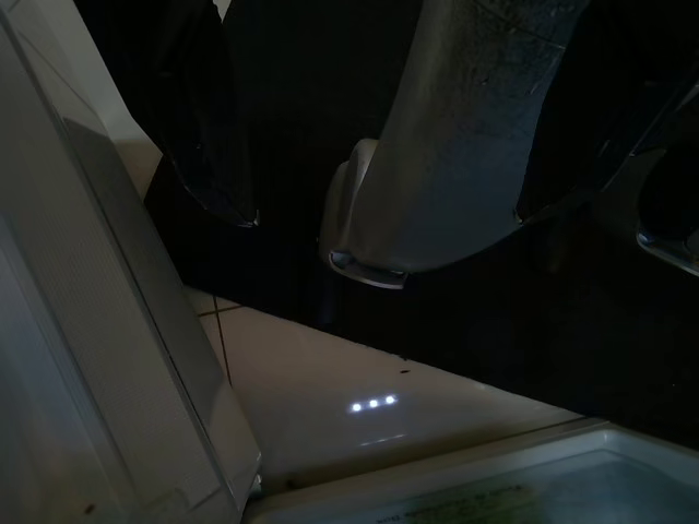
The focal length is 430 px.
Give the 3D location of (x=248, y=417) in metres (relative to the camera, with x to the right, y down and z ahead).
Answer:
(-0.142, 0.199, 0.597)

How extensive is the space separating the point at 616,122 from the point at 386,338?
0.569m

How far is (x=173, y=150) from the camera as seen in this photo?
0.249ft

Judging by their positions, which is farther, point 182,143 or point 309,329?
point 309,329

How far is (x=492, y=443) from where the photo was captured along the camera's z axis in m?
0.597

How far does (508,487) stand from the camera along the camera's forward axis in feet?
1.703

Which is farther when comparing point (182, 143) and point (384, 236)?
point (384, 236)

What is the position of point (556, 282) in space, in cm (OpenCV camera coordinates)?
(30.7, 1.5, 65.8)

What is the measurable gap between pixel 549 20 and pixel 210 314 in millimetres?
583

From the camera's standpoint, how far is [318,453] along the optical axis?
603 millimetres

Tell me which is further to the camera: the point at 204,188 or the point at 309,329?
the point at 309,329

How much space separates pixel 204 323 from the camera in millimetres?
607

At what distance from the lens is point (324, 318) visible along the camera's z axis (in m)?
0.624

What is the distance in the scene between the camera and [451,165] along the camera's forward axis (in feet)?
0.447

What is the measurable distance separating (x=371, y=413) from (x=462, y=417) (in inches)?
5.12

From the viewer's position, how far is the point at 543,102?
0.102 metres

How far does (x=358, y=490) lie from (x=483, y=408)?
21.2cm

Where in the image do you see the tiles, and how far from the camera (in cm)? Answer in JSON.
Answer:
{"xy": [360, 382], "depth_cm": 61.9}
